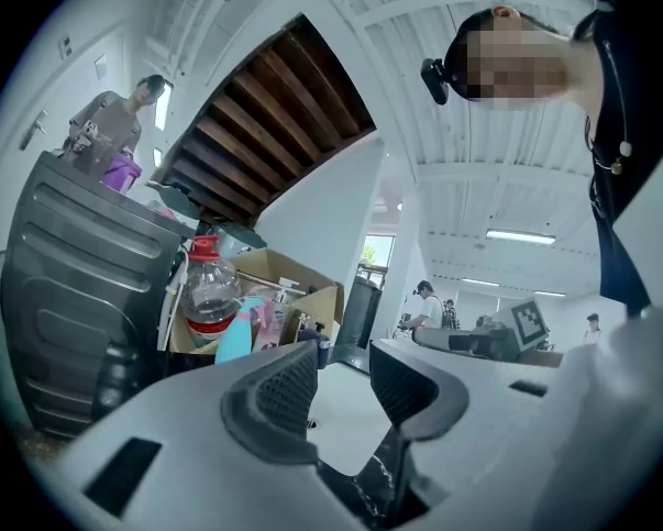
**Question:** For this image, determine the depth of point 308,126.
**Answer:** 4.4 ft

**Question:** How much farther into the scene does point 355,207 lie than point 363,396?
**Answer:** 3.0 ft

**Question:** Who's closer to the camera, point 268,199 or point 244,234?
**Answer:** point 244,234

**Question:** Does point 353,404 lie farther from the camera than point 338,235?
**Answer:** no

